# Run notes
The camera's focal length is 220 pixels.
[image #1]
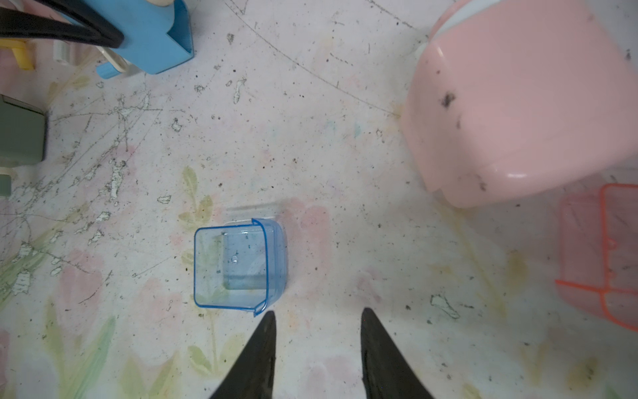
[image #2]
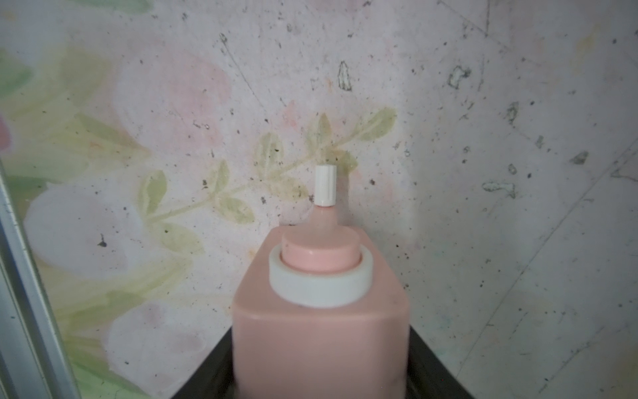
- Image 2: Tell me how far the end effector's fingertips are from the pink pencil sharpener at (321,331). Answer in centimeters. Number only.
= 4
